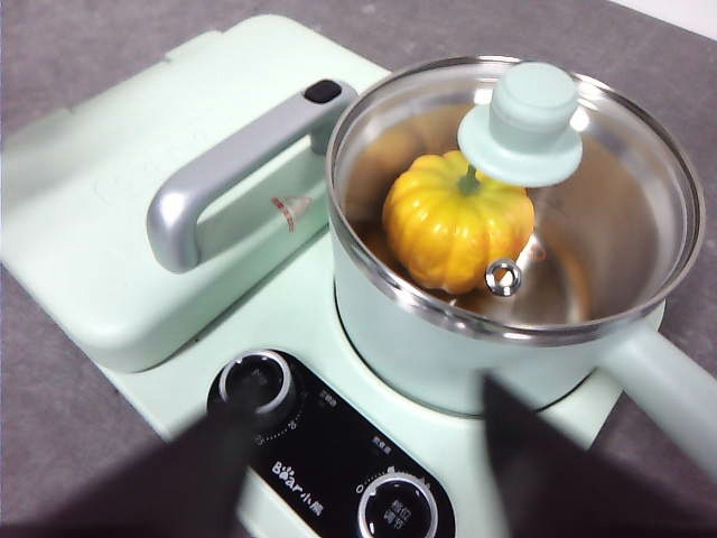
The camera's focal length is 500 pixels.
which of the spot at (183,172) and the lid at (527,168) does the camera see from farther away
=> The spot at (183,172), by depth.
